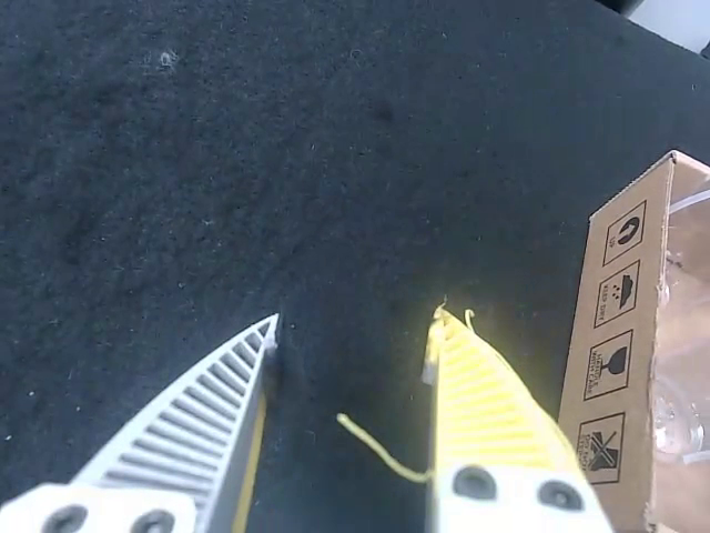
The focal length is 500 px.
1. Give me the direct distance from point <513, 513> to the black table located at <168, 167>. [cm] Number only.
18.0
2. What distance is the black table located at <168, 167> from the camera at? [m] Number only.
0.206
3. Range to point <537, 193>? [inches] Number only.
9.6
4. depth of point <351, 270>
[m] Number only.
0.204
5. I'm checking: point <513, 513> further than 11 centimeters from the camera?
no
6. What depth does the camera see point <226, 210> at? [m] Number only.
0.203
